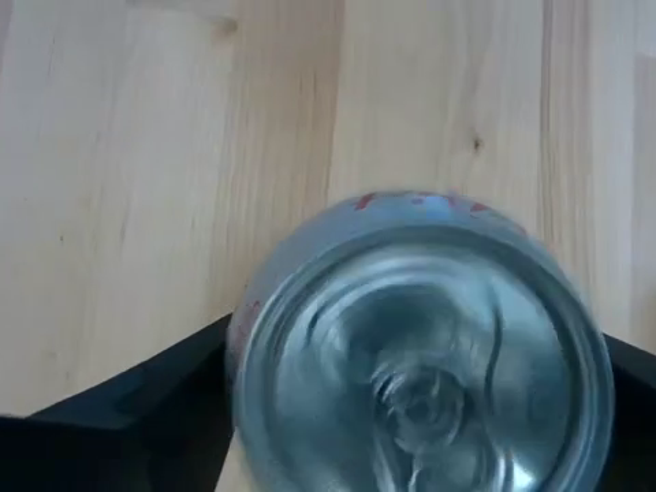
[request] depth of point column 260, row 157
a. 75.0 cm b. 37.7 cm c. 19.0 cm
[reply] c
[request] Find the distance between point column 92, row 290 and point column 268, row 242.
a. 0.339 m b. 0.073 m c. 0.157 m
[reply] b
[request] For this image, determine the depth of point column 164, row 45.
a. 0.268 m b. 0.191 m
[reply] b
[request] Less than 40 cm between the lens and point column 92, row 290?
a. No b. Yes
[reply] b
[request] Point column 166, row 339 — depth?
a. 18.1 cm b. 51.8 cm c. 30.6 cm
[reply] a
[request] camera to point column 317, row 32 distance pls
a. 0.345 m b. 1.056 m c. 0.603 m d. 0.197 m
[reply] d
